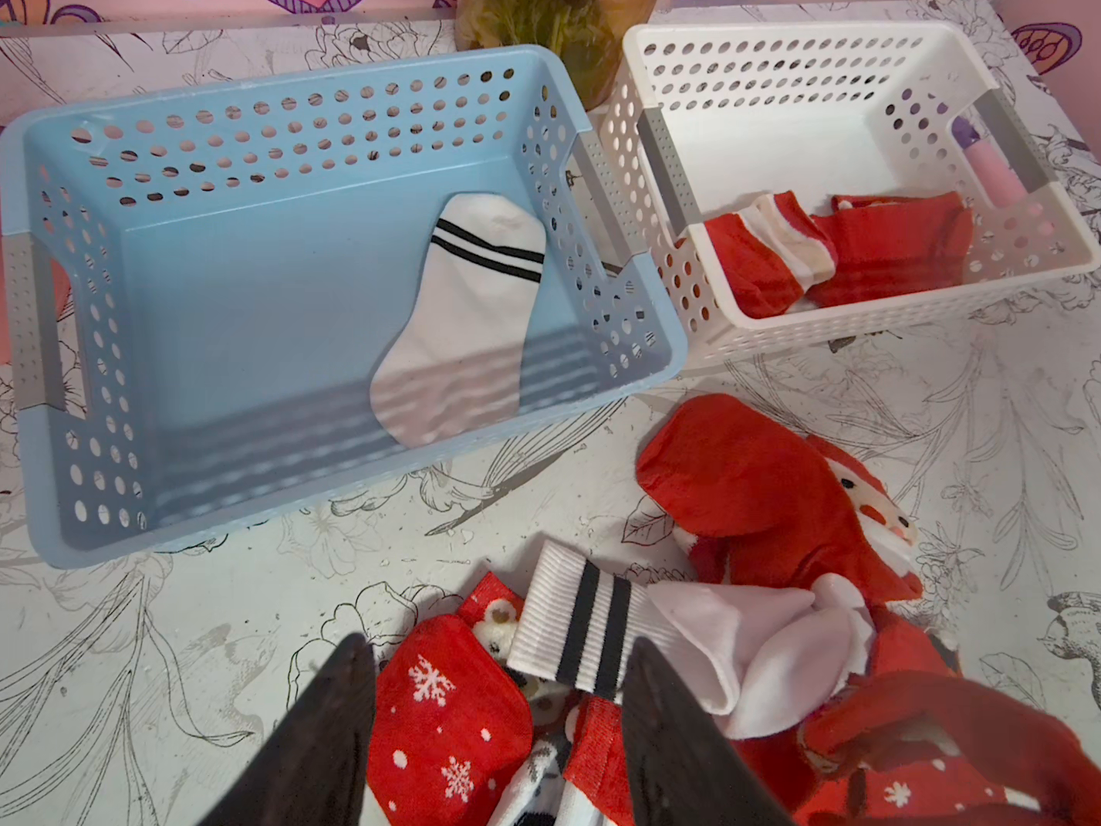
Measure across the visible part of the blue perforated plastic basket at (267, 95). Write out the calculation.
Physical size ≈ 29.5 cm
Opposite edges: (13, 346), (644, 247)
Size in pixels = √((644 - 13)² + (346 - 247)²) = 639 px
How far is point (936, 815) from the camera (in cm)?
16.4
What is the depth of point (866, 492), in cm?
32.5
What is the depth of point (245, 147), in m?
0.309
